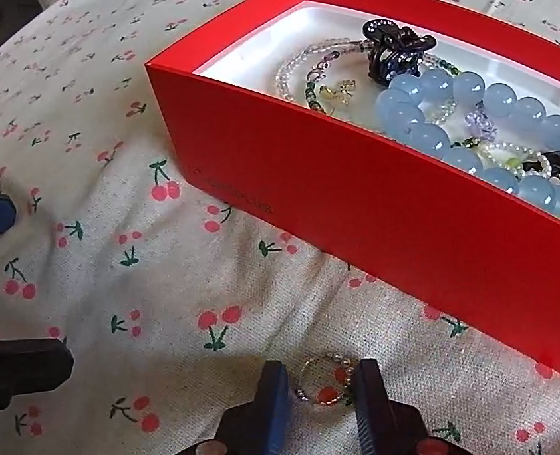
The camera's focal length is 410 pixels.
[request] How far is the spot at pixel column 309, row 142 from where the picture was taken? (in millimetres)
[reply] 102 millimetres
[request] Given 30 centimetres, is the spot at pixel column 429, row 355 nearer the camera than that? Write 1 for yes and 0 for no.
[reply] 1
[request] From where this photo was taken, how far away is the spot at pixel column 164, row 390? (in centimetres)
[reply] 11.7 centimetres
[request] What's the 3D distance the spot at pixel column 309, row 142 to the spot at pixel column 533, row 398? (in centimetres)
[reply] 9.7 centimetres
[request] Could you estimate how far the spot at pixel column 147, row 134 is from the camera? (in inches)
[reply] 6.8 inches
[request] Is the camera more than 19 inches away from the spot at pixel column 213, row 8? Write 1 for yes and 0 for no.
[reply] 0
